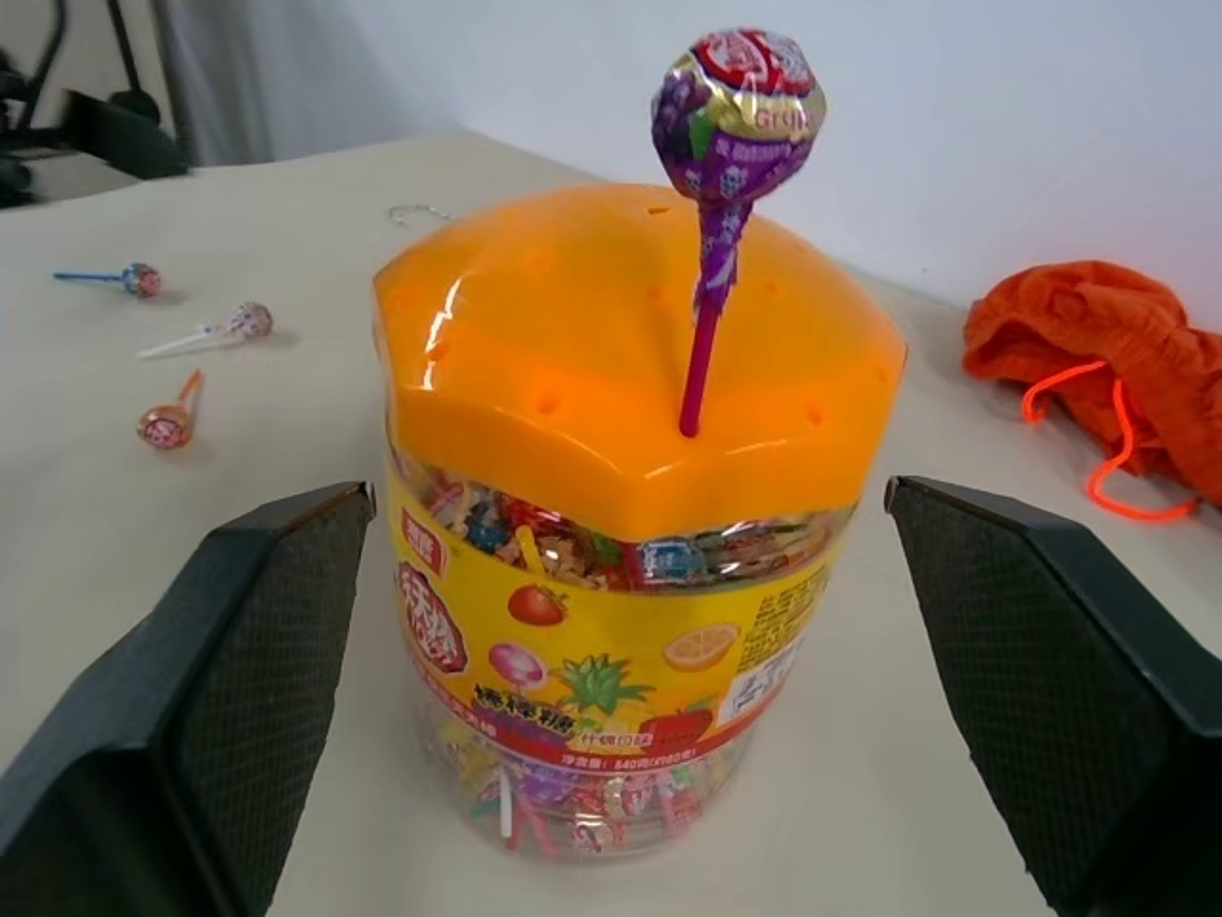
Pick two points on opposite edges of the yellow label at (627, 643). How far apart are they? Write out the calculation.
True span ~ 12.0 cm
Edges: (400, 605), (788, 671)
Span in the image = sqrt((788 - 400)**2 + (671 - 605)**2) = 394 px
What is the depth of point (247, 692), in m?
0.07
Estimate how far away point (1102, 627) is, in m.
0.06
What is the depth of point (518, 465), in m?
0.17
